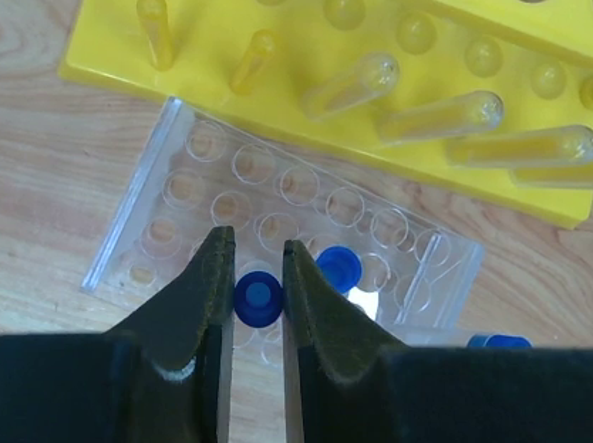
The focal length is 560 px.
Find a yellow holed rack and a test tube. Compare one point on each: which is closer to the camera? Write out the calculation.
Yellow holed rack: at (246, 12), depth ≈ 21.9 cm
Test tube: at (373, 77), depth ≈ 15.1 cm
Comparison: 15.1 < 21.9
Closer: test tube
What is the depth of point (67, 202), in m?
0.223
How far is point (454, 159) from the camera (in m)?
0.228
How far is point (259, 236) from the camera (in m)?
0.234
